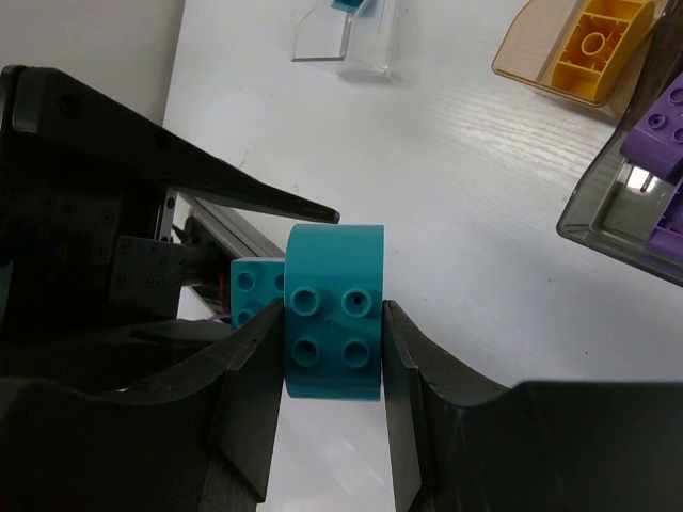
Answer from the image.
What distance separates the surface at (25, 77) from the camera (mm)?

The surface at (25, 77) lies at roughly 126 mm from the camera.

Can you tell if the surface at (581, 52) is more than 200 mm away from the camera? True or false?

True.

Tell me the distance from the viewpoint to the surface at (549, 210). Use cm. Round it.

The estimated depth of the surface at (549, 210) from the camera is 32 cm.

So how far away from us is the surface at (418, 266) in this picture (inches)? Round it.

The surface at (418, 266) is at a depth of 16 in.

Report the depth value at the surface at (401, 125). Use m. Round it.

The range from the camera to the surface at (401, 125) is 0.41 m.

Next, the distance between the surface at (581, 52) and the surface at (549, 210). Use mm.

The surface at (549, 210) lies at a distance from the surface at (581, 52) of about 111 mm.

